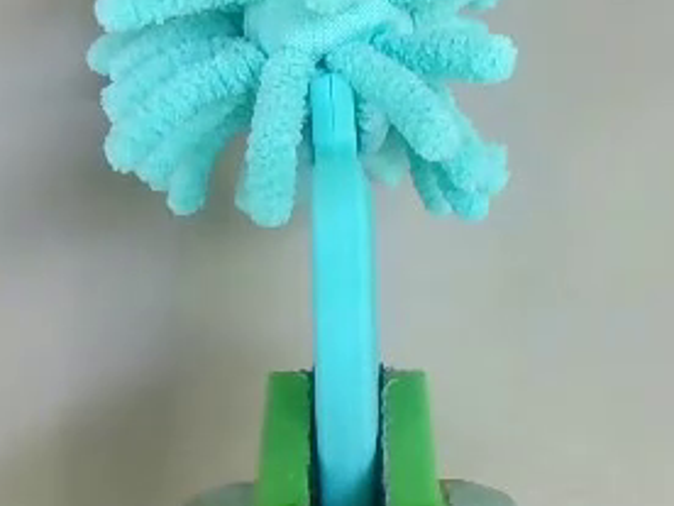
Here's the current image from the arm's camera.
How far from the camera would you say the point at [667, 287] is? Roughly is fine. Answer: 9 inches.
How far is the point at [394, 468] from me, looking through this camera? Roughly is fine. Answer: 5 inches.
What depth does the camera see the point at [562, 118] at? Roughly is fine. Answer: 9 inches.
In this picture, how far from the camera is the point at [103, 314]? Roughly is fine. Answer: 8 inches.
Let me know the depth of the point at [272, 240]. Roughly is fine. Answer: 8 inches.
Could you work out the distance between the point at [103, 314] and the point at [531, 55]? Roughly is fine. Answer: 5 inches.
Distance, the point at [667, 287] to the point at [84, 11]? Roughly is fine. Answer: 7 inches.
